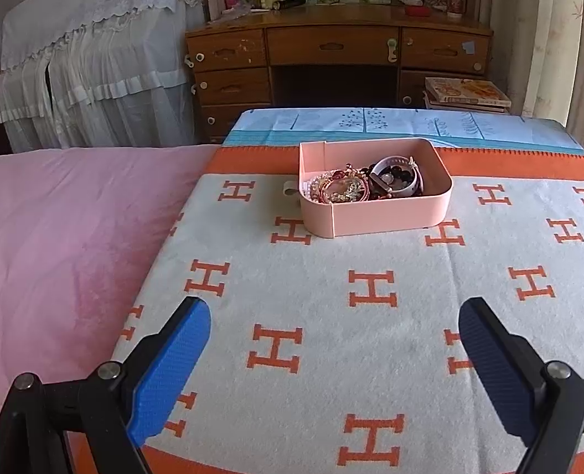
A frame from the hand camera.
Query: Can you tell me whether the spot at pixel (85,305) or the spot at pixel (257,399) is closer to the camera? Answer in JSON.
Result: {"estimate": "spot at pixel (257,399)"}
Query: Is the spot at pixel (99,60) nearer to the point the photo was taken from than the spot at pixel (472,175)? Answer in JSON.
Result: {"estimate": false}
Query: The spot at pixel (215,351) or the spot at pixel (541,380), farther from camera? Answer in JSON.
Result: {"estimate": "spot at pixel (215,351)"}
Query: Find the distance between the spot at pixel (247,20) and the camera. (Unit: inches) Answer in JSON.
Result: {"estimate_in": 45.8}
